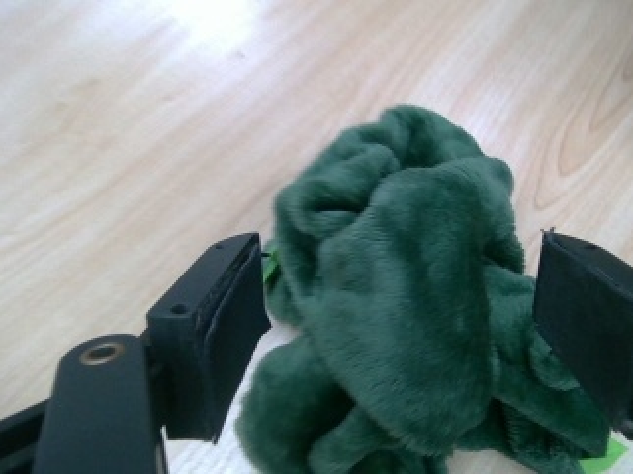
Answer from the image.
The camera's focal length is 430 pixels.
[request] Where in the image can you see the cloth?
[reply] <410, 297>
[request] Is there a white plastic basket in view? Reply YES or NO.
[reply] NO
